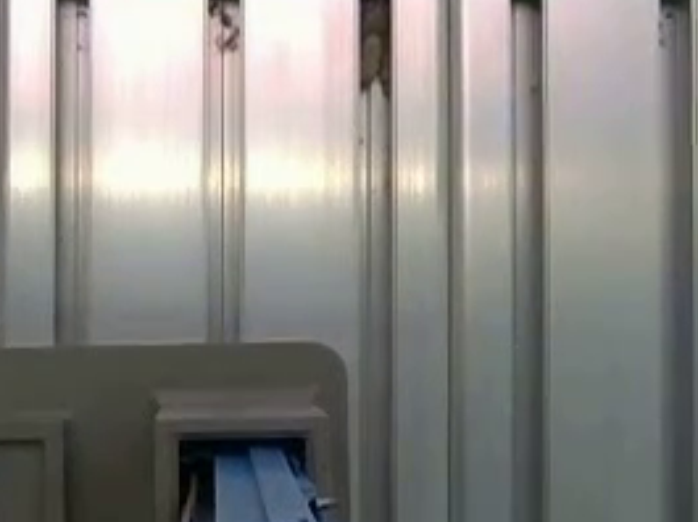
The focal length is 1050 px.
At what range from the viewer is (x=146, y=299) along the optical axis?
0.269 metres

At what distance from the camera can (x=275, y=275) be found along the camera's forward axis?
0.274 metres

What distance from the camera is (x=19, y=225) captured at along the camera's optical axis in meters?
0.265

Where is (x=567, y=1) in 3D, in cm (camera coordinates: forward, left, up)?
(28.8, -5.7, 6.9)

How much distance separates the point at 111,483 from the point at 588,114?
157mm

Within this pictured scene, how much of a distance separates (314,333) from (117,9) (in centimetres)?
10.0

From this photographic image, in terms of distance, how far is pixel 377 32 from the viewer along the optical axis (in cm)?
28.4

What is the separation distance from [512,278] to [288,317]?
0.198ft

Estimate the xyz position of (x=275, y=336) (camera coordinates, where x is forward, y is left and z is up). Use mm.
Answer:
(272, 20, -20)

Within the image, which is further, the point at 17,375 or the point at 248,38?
the point at 248,38

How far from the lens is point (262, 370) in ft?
0.864

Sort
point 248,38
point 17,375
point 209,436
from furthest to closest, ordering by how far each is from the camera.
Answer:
point 248,38 > point 17,375 > point 209,436

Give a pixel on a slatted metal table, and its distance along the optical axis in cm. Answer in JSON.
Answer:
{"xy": [646, 301], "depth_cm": 28.8}

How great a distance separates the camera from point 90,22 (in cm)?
27.1

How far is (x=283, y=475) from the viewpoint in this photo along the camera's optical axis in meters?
0.200

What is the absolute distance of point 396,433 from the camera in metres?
0.276

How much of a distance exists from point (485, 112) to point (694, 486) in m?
0.113

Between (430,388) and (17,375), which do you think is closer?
(17,375)
